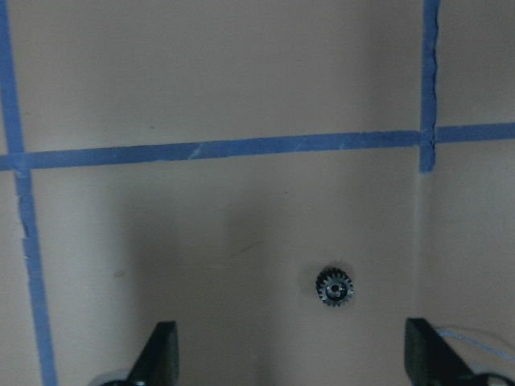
Prompt: Is the gear positioned to the left or right of the gripper in this frame?
Response: Right

Prompt: Measured only along the gripper's pointing direction, how far away from the fingertips is the gear? Round it.
Response: Around 3 inches

